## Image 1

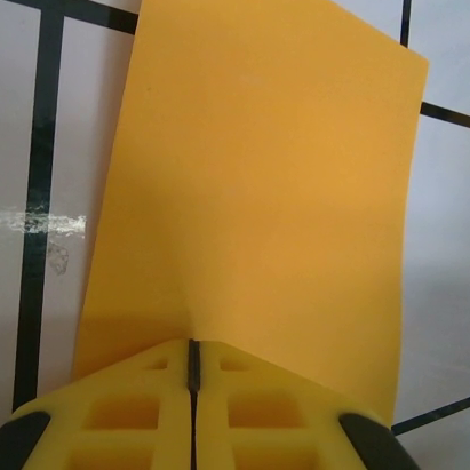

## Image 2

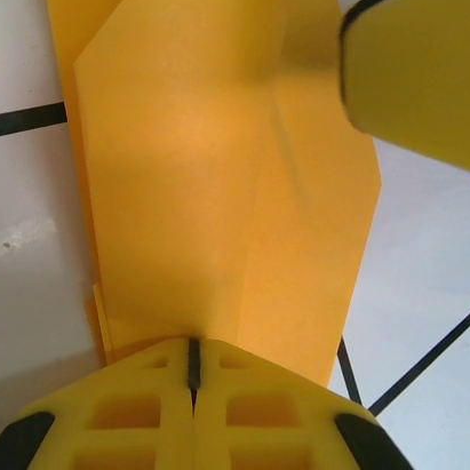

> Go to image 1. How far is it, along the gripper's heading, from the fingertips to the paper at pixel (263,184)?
~2.6 cm
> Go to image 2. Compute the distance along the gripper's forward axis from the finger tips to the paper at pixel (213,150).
~1.2 cm
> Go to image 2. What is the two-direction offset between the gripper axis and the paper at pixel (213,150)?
right by 0.3 cm, up by 4.2 cm
